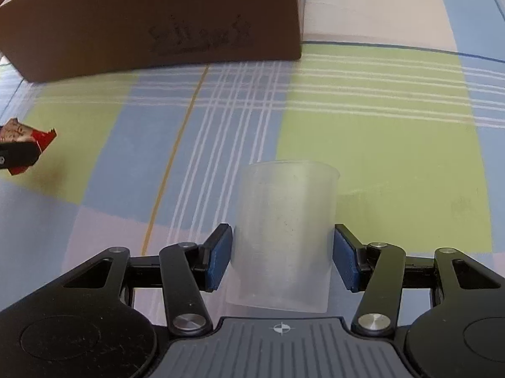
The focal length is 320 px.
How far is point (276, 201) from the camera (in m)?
0.13
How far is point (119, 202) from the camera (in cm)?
20.6
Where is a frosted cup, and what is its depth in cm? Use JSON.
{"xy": [284, 239], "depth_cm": 12.2}
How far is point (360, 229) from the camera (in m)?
0.18
